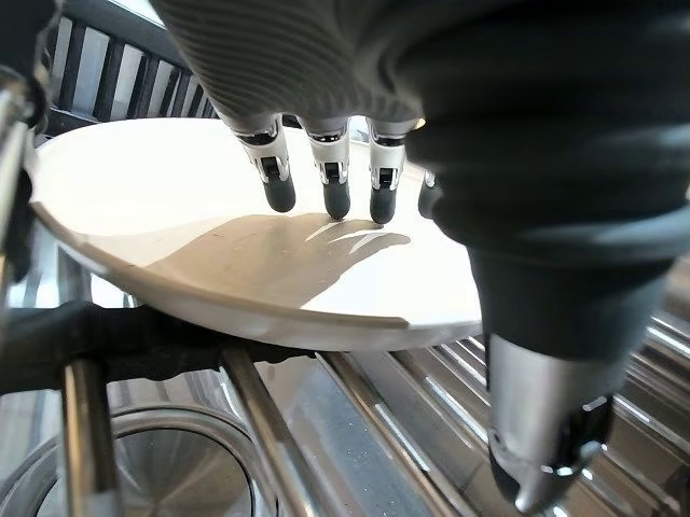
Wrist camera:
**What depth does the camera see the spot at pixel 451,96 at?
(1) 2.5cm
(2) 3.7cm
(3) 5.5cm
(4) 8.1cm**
(3) 5.5cm

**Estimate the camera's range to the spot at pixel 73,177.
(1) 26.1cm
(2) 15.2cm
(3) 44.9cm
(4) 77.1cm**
(2) 15.2cm

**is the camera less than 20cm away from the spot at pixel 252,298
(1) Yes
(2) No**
(1) Yes

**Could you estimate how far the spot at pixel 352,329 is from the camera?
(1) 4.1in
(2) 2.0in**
(1) 4.1in

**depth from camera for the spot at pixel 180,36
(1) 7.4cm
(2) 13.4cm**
(1) 7.4cm

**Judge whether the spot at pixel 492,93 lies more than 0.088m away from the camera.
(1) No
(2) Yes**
(1) No

